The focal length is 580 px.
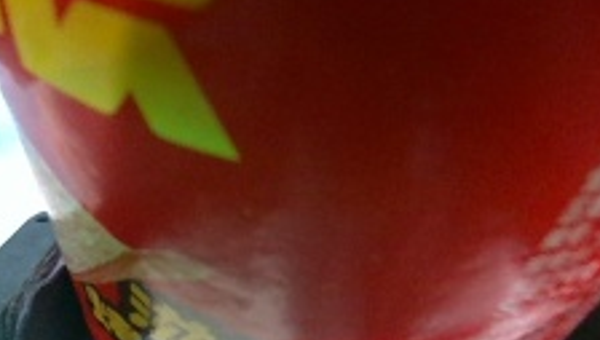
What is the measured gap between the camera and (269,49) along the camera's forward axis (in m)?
0.037

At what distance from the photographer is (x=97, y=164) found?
0.155 ft

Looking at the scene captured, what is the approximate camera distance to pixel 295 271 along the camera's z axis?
0.049 metres

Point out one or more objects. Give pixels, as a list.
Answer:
- can (376, 199)

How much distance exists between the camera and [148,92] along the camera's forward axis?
40mm

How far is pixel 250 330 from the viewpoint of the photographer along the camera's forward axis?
56mm

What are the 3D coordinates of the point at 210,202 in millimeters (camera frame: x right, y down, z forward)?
(-7, 3, 46)

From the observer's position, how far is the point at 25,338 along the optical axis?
0.226 ft

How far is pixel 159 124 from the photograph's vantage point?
0.042m

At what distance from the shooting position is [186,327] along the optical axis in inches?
2.28

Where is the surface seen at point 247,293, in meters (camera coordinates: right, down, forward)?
(-0.005, 0.011, 0.052)
